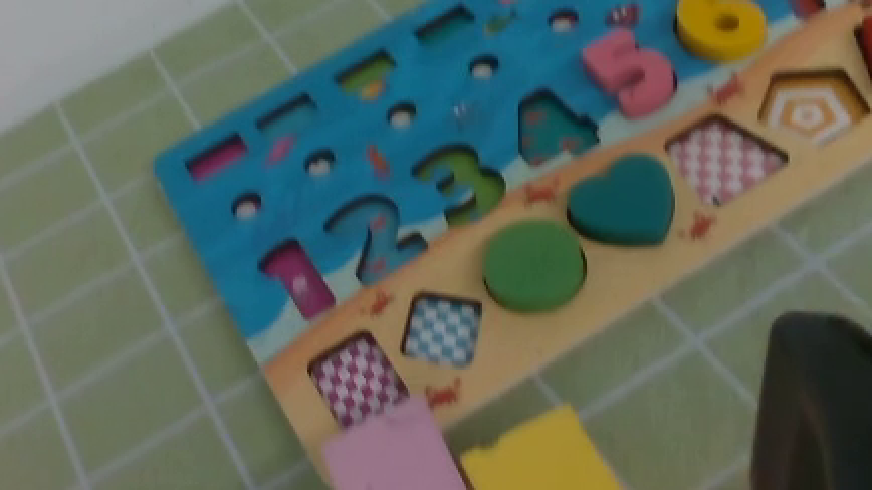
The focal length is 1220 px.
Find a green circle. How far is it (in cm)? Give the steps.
Location: (535, 266)
Endpoints: (485, 267), (583, 267)
Size in the image = 583 − 485 = 98 px
True size ≈ 3.5 cm
Distance = focal length × true size / size in the image = 1220 × 3.5 / 98 = 43.6 cm
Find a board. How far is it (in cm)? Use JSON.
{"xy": [579, 101], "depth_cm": 49.4}
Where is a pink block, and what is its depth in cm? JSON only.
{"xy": [396, 480], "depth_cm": 35.7}
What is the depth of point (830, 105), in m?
0.46
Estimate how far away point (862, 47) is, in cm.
47.9
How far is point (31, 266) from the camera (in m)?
0.51
